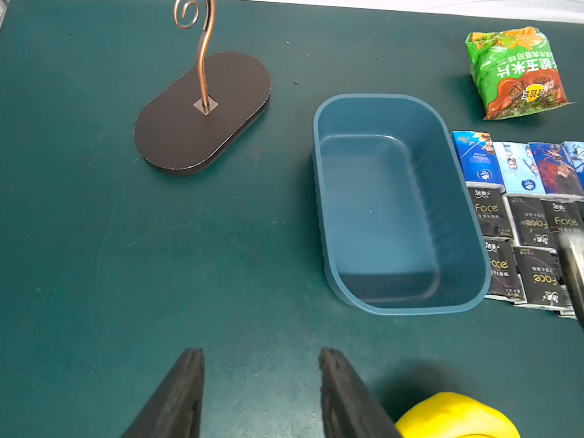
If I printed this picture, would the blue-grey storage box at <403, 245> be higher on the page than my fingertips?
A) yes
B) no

A) yes

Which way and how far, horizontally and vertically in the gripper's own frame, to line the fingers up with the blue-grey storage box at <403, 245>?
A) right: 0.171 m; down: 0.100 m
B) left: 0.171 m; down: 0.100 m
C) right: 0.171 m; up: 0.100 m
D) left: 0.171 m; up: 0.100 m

A) right: 0.171 m; down: 0.100 m

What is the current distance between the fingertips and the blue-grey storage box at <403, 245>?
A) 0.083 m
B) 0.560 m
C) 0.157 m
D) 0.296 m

D) 0.296 m

